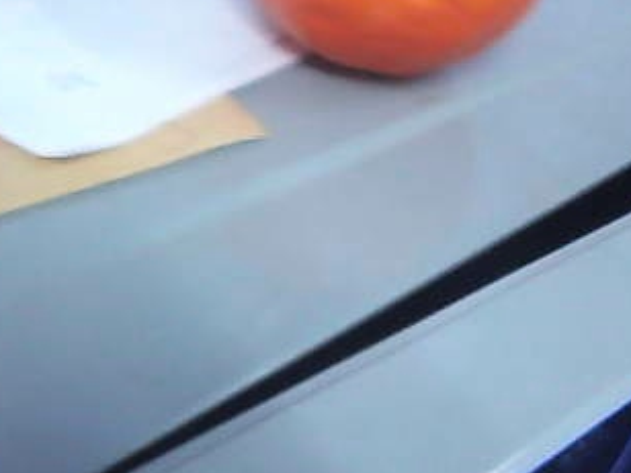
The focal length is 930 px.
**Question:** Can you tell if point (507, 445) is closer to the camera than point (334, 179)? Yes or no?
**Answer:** yes

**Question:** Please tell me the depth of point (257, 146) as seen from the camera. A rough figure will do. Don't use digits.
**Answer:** twenty centimetres

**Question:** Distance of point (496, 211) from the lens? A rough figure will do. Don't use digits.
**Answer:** twenty centimetres

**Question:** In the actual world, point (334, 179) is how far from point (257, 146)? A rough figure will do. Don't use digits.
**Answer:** two centimetres

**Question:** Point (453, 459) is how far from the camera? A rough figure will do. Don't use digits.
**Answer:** fourteen centimetres

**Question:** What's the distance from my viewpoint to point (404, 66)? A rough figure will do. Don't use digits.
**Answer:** twenty-one centimetres

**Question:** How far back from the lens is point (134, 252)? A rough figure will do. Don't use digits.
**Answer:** seventeen centimetres

